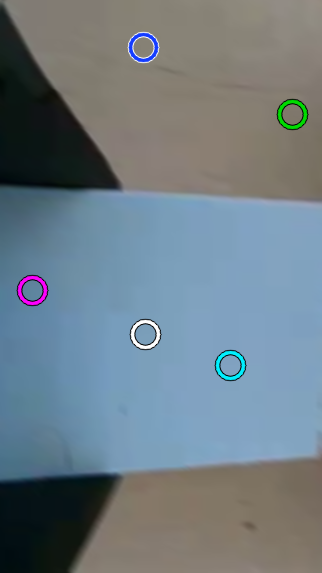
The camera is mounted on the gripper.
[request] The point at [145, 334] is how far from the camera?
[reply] 0.090 m.
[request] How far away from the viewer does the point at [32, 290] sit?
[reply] 0.084 m.
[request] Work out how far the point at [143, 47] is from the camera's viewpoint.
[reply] 0.132 m.
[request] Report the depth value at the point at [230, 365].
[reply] 0.095 m.
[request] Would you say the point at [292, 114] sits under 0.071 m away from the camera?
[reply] No.
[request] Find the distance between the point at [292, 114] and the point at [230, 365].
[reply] 0.081 m.
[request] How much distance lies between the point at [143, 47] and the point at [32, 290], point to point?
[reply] 0.079 m.
